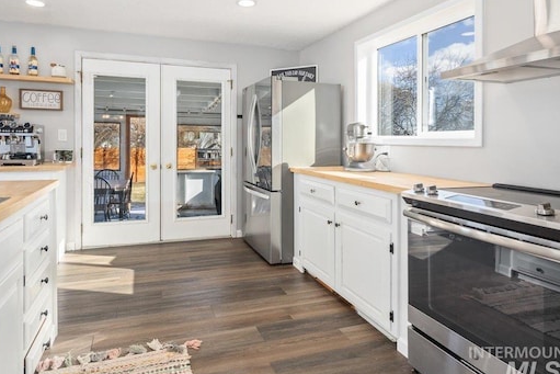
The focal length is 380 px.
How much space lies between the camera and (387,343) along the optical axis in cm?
226

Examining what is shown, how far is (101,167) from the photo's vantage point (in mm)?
4113

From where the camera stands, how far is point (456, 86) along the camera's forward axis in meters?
2.79

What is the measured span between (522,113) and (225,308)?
219 cm

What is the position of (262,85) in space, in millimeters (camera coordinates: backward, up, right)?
(-3814, 1030, -182)

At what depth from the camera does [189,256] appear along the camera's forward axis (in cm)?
392

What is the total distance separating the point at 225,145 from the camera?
4.65m

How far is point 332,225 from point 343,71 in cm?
183

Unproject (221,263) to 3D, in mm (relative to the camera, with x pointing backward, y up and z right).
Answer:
(-3688, -746, -570)

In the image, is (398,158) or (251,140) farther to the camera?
(251,140)

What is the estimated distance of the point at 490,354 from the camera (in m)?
1.57

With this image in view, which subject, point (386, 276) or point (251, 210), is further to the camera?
point (251, 210)

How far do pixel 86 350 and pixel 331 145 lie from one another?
2.79 meters

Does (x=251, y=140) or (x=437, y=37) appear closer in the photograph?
(x=437, y=37)

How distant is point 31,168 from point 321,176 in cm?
256

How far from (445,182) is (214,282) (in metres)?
1.92

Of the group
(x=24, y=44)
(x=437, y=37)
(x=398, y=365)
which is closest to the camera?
(x=398, y=365)

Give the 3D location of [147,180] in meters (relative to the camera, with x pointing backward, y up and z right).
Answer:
(-4.32, 0.08, -1.54)

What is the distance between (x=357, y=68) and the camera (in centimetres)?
369

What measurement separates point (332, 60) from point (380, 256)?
2565mm

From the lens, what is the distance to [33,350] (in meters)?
1.72

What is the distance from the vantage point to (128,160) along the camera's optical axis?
4229 mm

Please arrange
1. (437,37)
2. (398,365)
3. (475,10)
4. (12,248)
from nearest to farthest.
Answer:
(12,248), (398,365), (475,10), (437,37)
